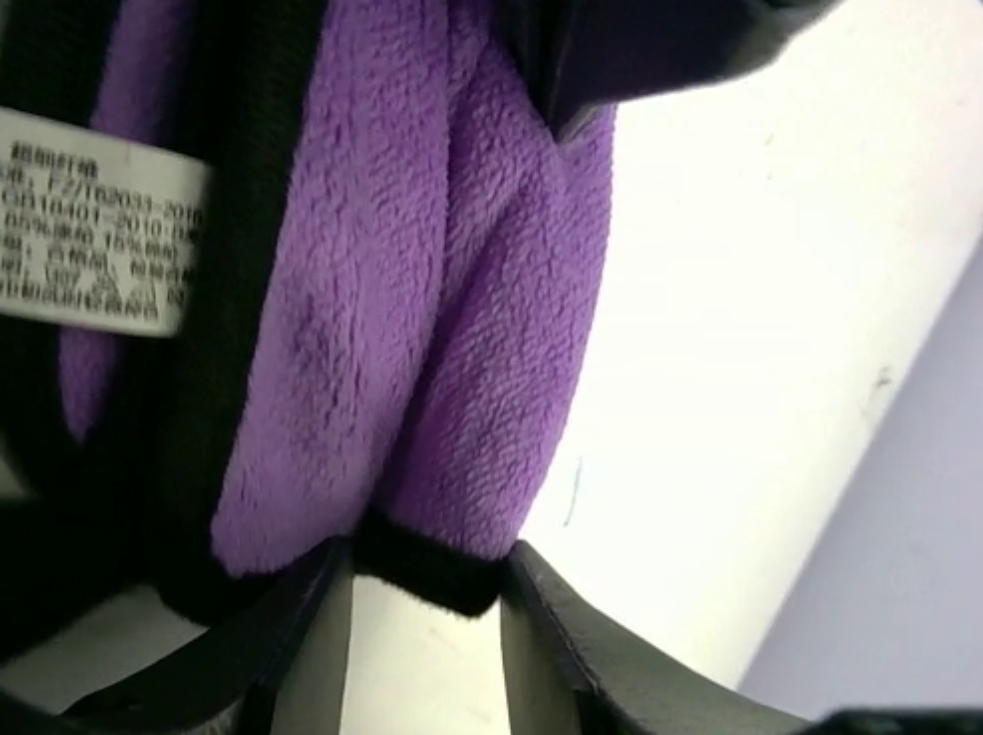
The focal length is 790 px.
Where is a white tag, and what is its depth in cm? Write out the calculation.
Pixel: (24, 216)
Opposite edges: (11, 314), (56, 124)
Size in pixels = √((56 − 11)² + (314 − 124)²) = 195 px
Actual size ≈ 2.2 cm
Depth = focal length × actual size ÷ size in pixels = 790 × 2.2 ÷ 195 = 8.9 cm
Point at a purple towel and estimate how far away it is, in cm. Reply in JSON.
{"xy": [427, 311], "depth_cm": 12.7}
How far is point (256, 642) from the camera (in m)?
0.092
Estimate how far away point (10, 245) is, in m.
0.086
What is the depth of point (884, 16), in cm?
29.7
